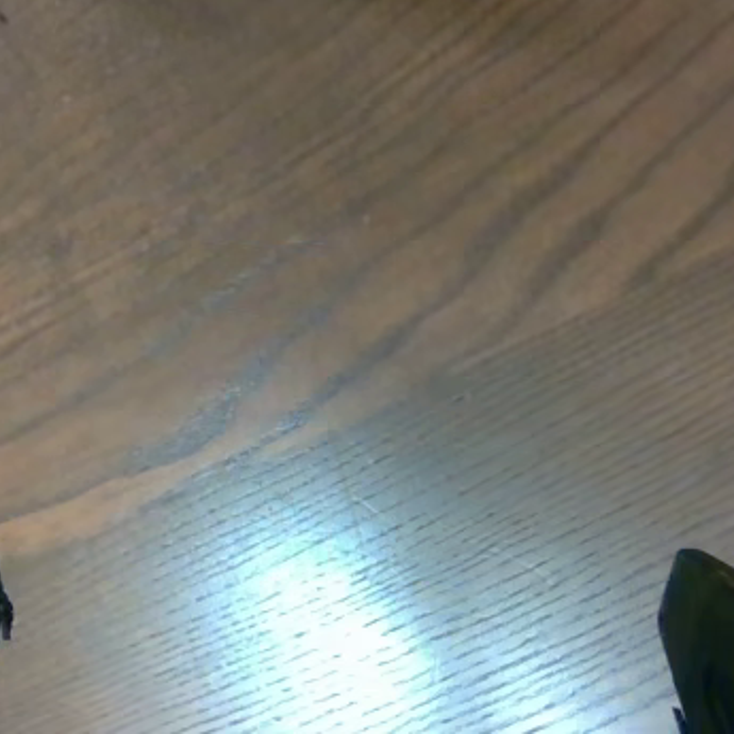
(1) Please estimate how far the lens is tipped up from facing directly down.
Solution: 12 deg
